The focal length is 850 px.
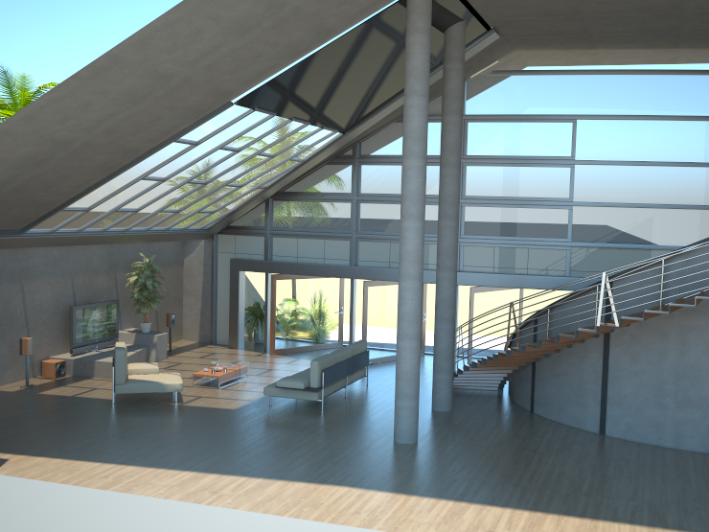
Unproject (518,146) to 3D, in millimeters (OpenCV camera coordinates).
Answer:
(3607, -2627, 18532)

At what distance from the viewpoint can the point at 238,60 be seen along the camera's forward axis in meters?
12.4

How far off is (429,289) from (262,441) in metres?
26.7

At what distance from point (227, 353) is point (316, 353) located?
85.8 inches

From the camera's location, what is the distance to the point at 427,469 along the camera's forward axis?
11808 mm

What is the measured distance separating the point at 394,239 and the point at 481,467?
8.45 metres

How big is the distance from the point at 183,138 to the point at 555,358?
737cm

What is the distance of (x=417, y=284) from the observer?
13.0m

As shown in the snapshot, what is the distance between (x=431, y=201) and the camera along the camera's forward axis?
756 inches

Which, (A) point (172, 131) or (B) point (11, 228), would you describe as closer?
(A) point (172, 131)

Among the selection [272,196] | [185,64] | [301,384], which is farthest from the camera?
[272,196]

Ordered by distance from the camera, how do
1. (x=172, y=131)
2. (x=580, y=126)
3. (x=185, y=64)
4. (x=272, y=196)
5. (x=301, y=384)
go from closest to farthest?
(x=185, y=64)
(x=172, y=131)
(x=301, y=384)
(x=580, y=126)
(x=272, y=196)

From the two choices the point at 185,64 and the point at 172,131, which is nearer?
the point at 185,64

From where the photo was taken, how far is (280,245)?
69.0 ft

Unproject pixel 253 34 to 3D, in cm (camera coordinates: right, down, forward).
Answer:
(-137, -316, 1171)

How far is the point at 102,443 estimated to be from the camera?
1283 centimetres

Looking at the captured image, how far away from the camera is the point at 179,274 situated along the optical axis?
22522 mm

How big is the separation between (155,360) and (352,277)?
4.86 m

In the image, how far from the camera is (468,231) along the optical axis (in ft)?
62.3

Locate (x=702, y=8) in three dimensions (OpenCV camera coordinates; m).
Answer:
(5.83, -4.32, 14.03)

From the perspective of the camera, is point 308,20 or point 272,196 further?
point 272,196

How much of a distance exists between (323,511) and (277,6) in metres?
6.44

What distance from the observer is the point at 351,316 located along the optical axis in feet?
66.1
